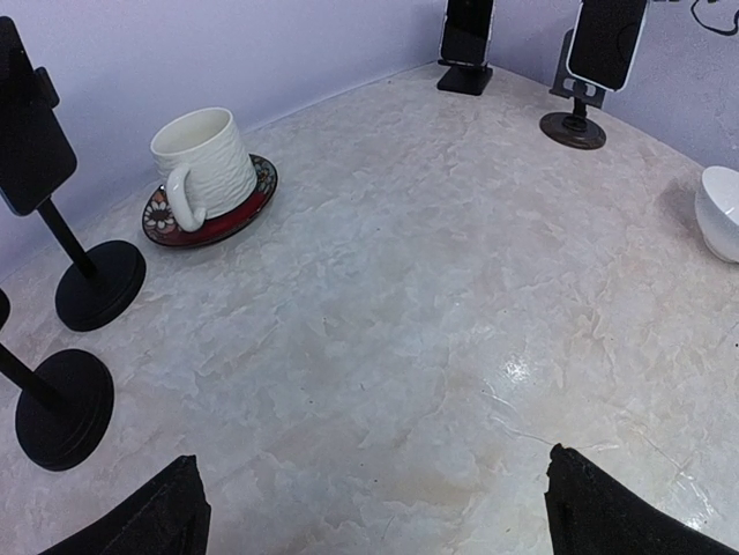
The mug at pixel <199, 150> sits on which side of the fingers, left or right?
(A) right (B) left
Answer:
(B) left
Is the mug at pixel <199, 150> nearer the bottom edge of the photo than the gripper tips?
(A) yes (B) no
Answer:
(B) no
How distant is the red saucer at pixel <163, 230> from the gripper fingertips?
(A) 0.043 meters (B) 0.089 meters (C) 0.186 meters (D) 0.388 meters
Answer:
(D) 0.388 meters
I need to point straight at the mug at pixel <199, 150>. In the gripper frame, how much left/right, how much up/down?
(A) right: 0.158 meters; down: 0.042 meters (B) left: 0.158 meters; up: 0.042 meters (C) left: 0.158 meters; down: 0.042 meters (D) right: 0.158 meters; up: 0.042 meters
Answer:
(B) left: 0.158 meters; up: 0.042 meters
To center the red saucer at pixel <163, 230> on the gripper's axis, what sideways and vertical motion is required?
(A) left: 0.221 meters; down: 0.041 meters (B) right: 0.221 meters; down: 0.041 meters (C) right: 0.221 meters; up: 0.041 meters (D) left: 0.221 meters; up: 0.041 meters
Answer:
(A) left: 0.221 meters; down: 0.041 meters
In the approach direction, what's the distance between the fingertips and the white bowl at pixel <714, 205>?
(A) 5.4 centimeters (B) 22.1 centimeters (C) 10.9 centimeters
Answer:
(B) 22.1 centimeters
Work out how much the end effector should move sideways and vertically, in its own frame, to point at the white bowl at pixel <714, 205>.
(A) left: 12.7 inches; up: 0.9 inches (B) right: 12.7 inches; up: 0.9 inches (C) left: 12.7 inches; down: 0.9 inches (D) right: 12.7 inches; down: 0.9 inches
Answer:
(B) right: 12.7 inches; up: 0.9 inches
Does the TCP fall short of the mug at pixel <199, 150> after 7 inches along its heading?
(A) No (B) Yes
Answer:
(B) Yes
